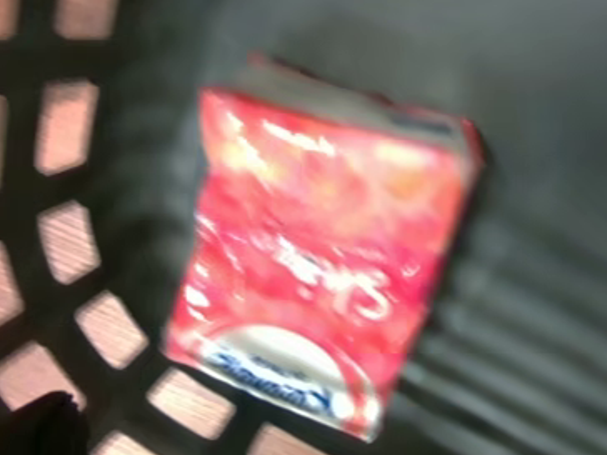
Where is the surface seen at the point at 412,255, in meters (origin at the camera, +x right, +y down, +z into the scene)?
(0.021, 0.005, 0.102)

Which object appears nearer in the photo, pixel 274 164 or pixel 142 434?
pixel 274 164

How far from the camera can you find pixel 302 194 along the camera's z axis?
0.10 meters

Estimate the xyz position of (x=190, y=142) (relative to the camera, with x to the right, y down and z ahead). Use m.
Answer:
(-0.028, -0.022, 0.142)

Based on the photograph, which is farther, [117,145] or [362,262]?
[117,145]

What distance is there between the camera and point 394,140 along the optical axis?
96 mm

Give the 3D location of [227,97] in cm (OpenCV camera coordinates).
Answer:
(-1.4, -2.4, 10.3)

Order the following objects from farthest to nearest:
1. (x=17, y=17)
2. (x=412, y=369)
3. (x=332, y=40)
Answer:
(x=412, y=369) → (x=332, y=40) → (x=17, y=17)

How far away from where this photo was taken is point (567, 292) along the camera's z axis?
124 mm

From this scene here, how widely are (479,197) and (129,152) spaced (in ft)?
0.29

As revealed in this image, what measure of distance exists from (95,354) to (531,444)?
11.5 centimetres

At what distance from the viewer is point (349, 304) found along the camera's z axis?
0.361 feet

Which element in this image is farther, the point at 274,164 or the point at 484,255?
the point at 484,255

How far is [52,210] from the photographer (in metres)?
0.13

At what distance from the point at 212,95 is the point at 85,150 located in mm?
44

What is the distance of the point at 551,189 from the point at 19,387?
0.401 ft

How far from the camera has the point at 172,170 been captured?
145mm

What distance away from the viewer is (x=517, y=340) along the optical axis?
133 millimetres

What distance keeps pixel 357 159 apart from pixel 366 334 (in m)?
0.04

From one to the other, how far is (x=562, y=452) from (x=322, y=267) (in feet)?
0.30

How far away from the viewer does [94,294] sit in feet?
0.46

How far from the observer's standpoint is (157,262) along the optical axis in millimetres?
152

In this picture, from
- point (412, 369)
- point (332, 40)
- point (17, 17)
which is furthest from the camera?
point (412, 369)
